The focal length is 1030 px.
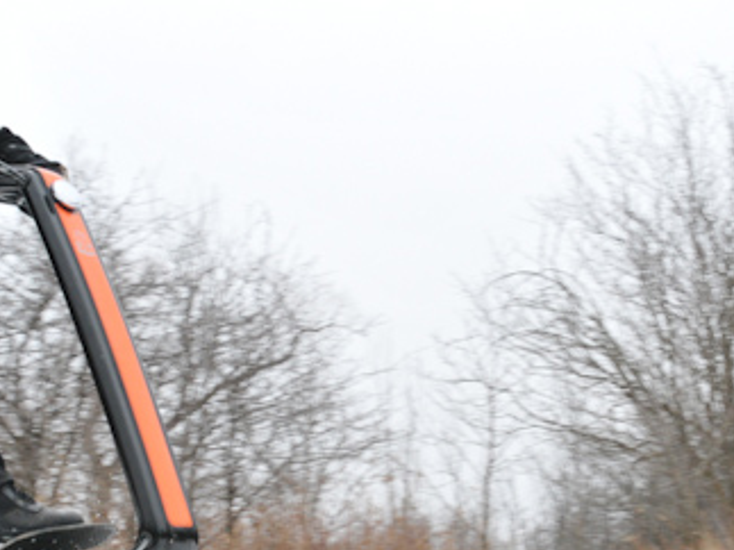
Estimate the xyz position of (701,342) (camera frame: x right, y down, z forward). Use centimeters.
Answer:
(336, 68, 1025)

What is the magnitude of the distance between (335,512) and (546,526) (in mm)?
5408

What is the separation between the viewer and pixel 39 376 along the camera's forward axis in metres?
8.08

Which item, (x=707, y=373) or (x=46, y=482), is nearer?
(x=46, y=482)

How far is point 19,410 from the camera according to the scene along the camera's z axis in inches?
312

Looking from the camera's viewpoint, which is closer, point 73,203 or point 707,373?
point 73,203

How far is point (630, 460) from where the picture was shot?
10.2m

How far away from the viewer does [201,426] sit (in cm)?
860

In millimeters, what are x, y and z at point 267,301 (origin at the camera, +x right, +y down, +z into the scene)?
(-892, 254, 9372)

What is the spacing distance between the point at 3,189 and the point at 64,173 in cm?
25

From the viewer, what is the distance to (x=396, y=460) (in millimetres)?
9488

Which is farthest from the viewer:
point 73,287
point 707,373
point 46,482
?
point 707,373

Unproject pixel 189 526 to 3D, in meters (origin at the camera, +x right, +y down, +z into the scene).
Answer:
(-0.46, 0.65, 2.64)

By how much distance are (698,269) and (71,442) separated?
638 cm

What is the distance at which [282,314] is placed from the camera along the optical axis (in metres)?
9.33

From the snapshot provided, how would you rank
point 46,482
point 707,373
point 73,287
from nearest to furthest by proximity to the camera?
point 73,287
point 46,482
point 707,373

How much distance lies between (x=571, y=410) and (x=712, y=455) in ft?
5.19

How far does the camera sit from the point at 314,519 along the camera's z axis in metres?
7.22

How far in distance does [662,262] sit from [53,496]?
642cm

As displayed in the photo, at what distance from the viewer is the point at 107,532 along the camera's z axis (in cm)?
266

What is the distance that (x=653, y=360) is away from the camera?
1037cm

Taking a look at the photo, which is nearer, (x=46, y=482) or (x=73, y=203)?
(x=73, y=203)

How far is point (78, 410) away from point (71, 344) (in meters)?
0.52
